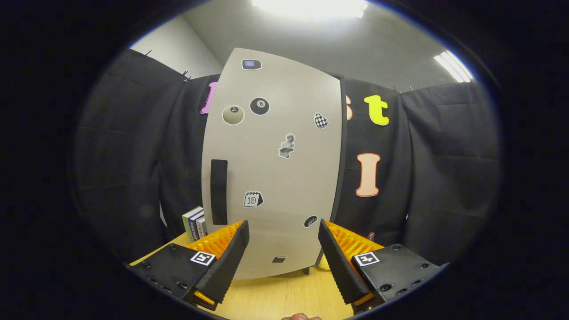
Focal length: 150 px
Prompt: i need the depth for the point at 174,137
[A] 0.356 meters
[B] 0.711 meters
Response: [B] 0.711 meters

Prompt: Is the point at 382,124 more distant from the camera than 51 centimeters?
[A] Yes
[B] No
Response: [A] Yes

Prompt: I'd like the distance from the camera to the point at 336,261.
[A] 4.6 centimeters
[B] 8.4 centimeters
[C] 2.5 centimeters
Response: [B] 8.4 centimeters

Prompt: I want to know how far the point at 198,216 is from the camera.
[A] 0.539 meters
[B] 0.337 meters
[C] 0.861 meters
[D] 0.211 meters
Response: [A] 0.539 meters

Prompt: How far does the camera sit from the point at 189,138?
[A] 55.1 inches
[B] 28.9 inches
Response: [B] 28.9 inches

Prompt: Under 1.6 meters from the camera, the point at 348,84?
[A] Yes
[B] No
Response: [A] Yes

